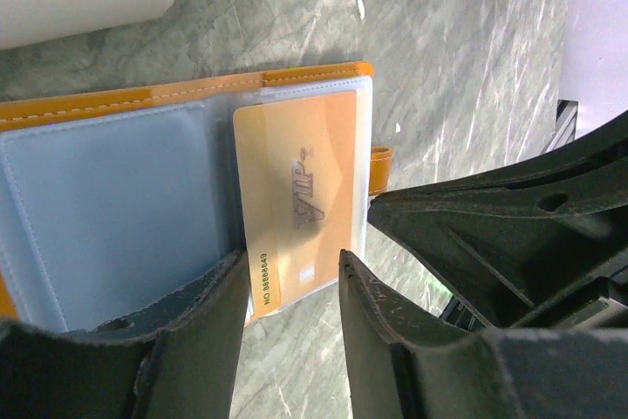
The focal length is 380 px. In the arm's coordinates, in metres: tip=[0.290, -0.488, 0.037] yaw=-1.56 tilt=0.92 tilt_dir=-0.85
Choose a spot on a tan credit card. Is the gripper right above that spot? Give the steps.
Tan credit card: pixel (295, 134)
Where the gripper would land: (279, 249)
Offset right in the image ≈ 0.007 m
Offset up in the image ≈ 0.046 m
Image right, in the arm's axes = (cos(yaw), sin(yaw)) = (cos(-1.56), sin(-1.56)) = (0.011, -1.000)
Image up, in the arm's axes = (-sin(yaw), cos(yaw)) = (1.000, 0.011)
Move = offset right × image right + offset up × image up = 0.007 × (0.011, -1.000) + 0.046 × (1.000, 0.011) = (0.046, -0.006) m
Goal = tip + move = (0.290, -0.488) + (0.046, -0.006) = (0.336, -0.494) m
Length of the move = √(0.046² + (-0.006)²) = 0.046 m
Lined up (within 0.02 m)? 0.046 ≥ 0.02, so no
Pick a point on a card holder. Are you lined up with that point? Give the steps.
Card holder: pixel (105, 194)
Where the gripper would land: (279, 249)
Offset right in the image ≈ -0.062 m
Offset up in the image ≈ 0.037 m
Image right, in the arm's axes = (cos(yaw), sin(yaw)) = (cos(-1.56), sin(-1.56)) = (0.011, -1.000)
Image up, in the arm's axes = (-sin(yaw), cos(yaw)) = (1.000, 0.011)
Move = offset right × image right + offset up × image up = -0.062 × (0.011, -1.000) + 0.037 × (1.000, 0.011) = (0.036, 0.062) m
Goal = tip + move = (0.290, -0.488) + (0.036, 0.062) = (0.326, -0.426) m
Length of the move = √(0.036² + 0.062²) = 0.072 m
Lined up (within 0.02 m)? 0.072 ≥ 0.02, so no
